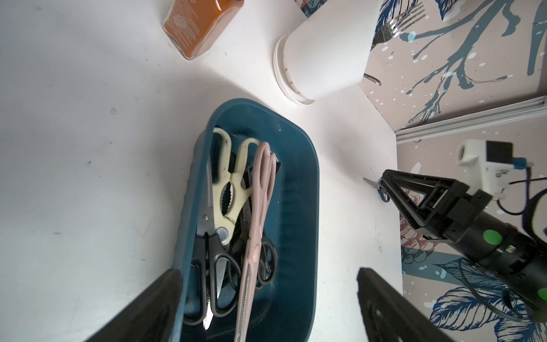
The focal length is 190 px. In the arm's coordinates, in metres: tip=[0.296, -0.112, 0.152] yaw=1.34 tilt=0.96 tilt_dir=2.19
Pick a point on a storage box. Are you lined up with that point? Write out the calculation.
Storage box: pixel (298, 207)
Spot straight below the gripper: (175, 241)
Offset right in the picture ~ 0.148 m
Offset up in the picture ~ 0.032 m
Picture right, in the arm's axes = (cos(yaw), sin(yaw)) = (cos(1.34), sin(1.34)) = (0.229, 0.973)
Picture up, in the arm's axes = (-sin(yaw), cos(yaw)) = (-0.973, 0.229)
Move = offset right * picture right + offset up * picture up = 0.148 * (0.229, 0.973) + 0.032 * (-0.973, 0.229) = (0.003, 0.151) m
Target = tip + move = (0.296, -0.112) + (0.003, 0.151) = (0.299, 0.039) m
Distance to move = sqrt(0.003**2 + 0.151**2) = 0.151 m
Lined up (within 0.02 m)? 0.151 >= 0.02, so no
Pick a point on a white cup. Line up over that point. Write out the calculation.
White cup: pixel (322, 53)
Spot straight below the gripper: (175, 241)
Offset right in the picture ~ 0.140 m
Offset up in the picture ~ 0.227 m
Picture right, in the arm's axes = (cos(yaw), sin(yaw)) = (cos(1.34), sin(1.34)) = (0.229, 0.973)
Picture up, in the arm's axes = (-sin(yaw), cos(yaw)) = (-0.973, 0.229)
Move = offset right * picture right + offset up * picture up = 0.140 * (0.229, 0.973) + 0.227 * (-0.973, 0.229) = (-0.189, 0.188) m
Target = tip + move = (0.296, -0.112) + (-0.189, 0.188) = (0.107, 0.076) m
Distance to move = sqrt((-0.189)**2 + 0.188**2) = 0.267 m
Lined up already (within 0.02 m)? 0.267 >= 0.02, so no
